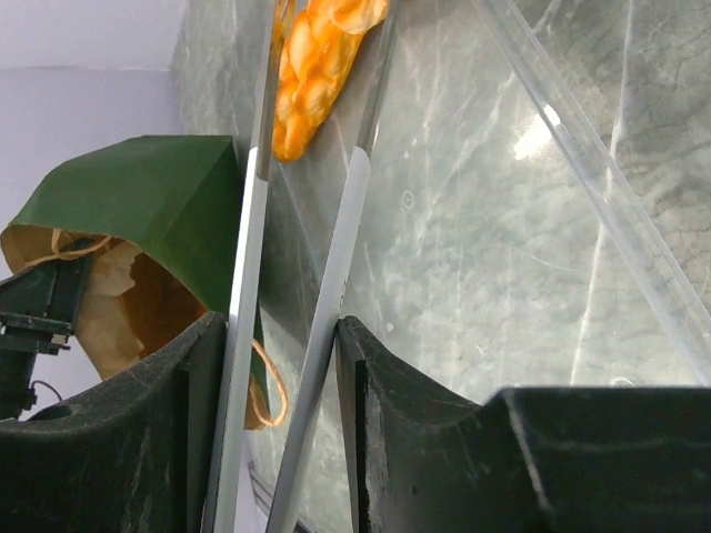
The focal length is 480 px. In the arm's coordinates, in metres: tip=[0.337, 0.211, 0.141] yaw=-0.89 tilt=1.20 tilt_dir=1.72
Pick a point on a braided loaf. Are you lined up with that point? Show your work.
Braided loaf: at (332, 22)
Spot straight below the gripper: (578, 261)
Gap right in the image ~ -0.140 m
Gap up in the image ~ 0.099 m
Image right, in the arm's axes = (cos(yaw), sin(yaw)) = (cos(-0.89), sin(-0.89)) = (0.629, -0.777)
Image up, in the arm's axes = (-sin(yaw), cos(yaw)) = (0.777, 0.629)
Move = gap right * image right + gap up * image up = -0.140 * (0.629, -0.777) + 0.099 * (0.777, 0.629) = (-0.011, 0.171) m
Goal = tip + move = (0.337, 0.211) + (-0.011, 0.171) = (0.326, 0.382) m
Distance to move = sqrt((-0.011)**2 + 0.171**2) = 0.171 m
Lined up (within 0.02 m)? 0.171 >= 0.02, so no
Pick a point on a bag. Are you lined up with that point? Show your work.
Bag: at (146, 194)
Spot straight below the gripper: (578, 261)
Gap right in the image ~ -0.283 m
Gap up in the image ~ -0.020 m (measured in the arm's xy plane; from this camera angle, the point appears above the landing spot)
Image right, in the arm's axes = (cos(yaw), sin(yaw)) = (cos(-0.89), sin(-0.89)) = (0.629, -0.777)
Image up, in the arm's axes = (-sin(yaw), cos(yaw)) = (0.777, 0.629)
Move = gap right * image right + gap up * image up = -0.283 * (0.629, -0.777) + (-0.020) * (0.777, 0.629) = (-0.194, 0.207) m
Goal = tip + move = (0.337, 0.211) + (-0.194, 0.207) = (0.143, 0.418) m
Distance to move = sqrt((-0.194)**2 + 0.207**2) = 0.284 m
Lined up (within 0.02 m)? 0.284 >= 0.02, so no
